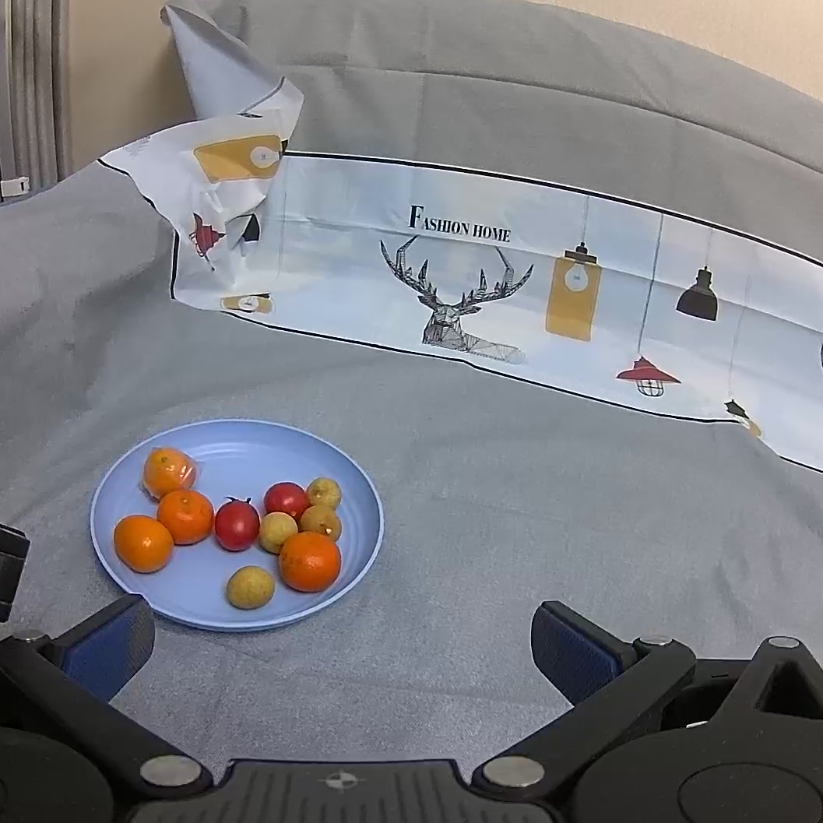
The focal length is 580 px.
To photograph it on a seamless paper sweep, which of the blue plate at pixel x=242, y=458 or the orange at pixel x=143, y=542 would need the longer sheet?
=> the blue plate
Does the round yellow fruit at pixel x=277, y=528 appear somewhere other than left of the photo's centre?
=> no
Which border of the frame, left or right, lies nearest the round yellow fruit at pixel x=277, y=528?
=> left
For the sentence 'the blue plate at pixel x=242, y=458 is ___ than the orange at pixel x=143, y=542', which word would give a wrong statement, smaller or bigger?
=> smaller
